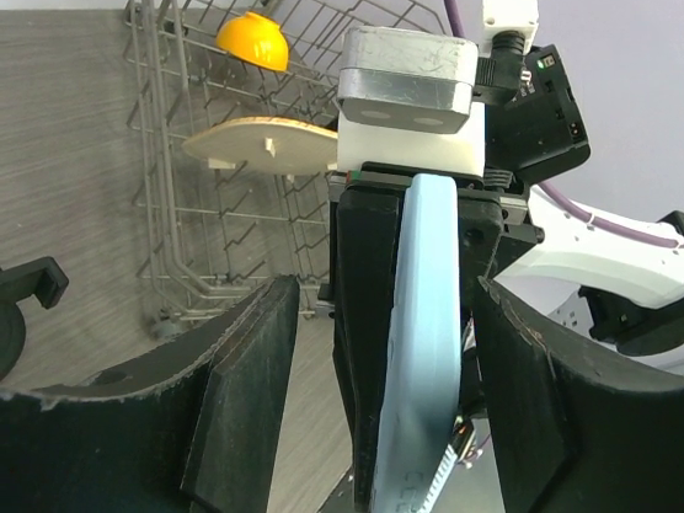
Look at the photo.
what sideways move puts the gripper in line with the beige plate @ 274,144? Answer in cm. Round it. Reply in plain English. To be in line with the beige plate @ 274,144, the fingertips should slide 12 cm left.
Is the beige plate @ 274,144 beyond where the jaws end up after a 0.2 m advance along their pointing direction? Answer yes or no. Yes
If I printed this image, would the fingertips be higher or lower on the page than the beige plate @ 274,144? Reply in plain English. In the image, the fingertips appear lower than the beige plate @ 274,144.
